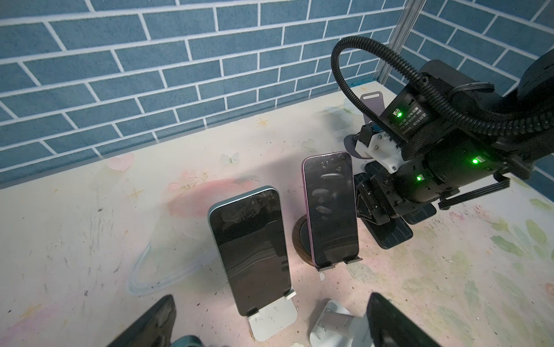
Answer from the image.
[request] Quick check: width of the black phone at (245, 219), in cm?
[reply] 6.8
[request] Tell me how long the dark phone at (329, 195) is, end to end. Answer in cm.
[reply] 14.4
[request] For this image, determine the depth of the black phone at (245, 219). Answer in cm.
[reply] 18.4
